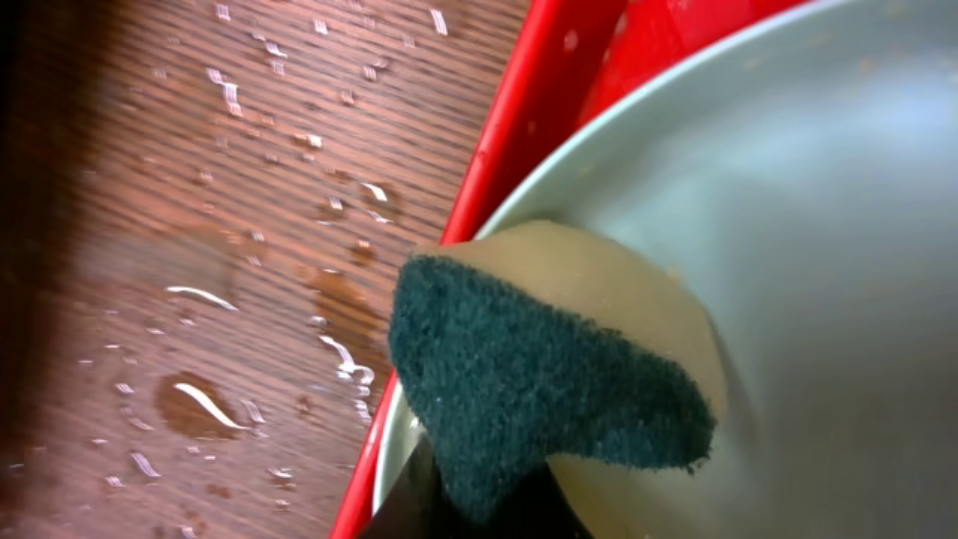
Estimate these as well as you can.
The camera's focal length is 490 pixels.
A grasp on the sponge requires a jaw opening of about 1.3 inches.
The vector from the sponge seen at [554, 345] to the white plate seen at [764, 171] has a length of 1.9 inches.
